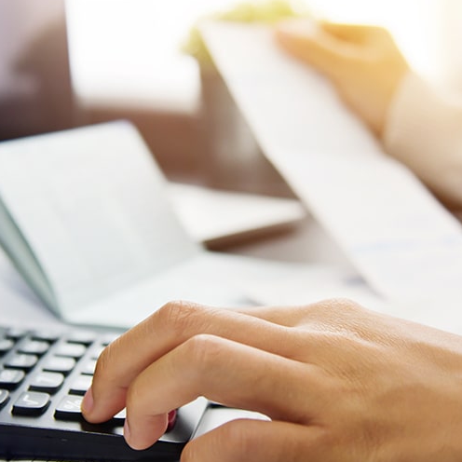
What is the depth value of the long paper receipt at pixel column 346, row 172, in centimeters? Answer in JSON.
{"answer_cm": 54}
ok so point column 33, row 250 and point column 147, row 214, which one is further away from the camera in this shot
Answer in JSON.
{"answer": "point column 147, row 214"}
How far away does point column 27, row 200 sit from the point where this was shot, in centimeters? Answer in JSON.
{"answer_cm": 48}
